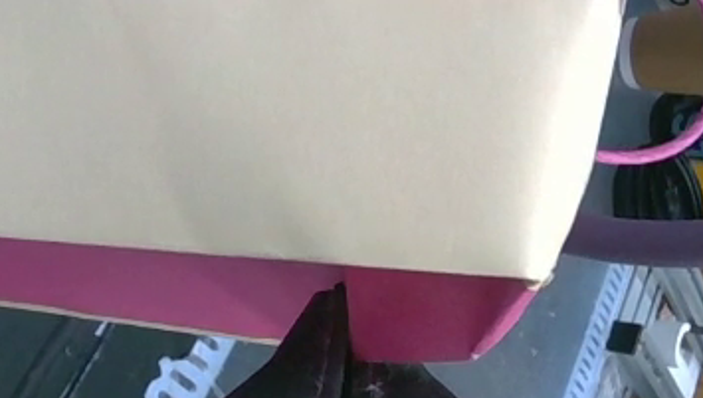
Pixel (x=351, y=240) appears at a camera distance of 4.0 in.
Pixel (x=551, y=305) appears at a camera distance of 26.2 in.
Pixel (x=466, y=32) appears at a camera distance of 3.8 in.
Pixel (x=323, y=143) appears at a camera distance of 4.0 in.
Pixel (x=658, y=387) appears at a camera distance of 30.7 in.
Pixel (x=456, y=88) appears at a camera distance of 3.8 in.
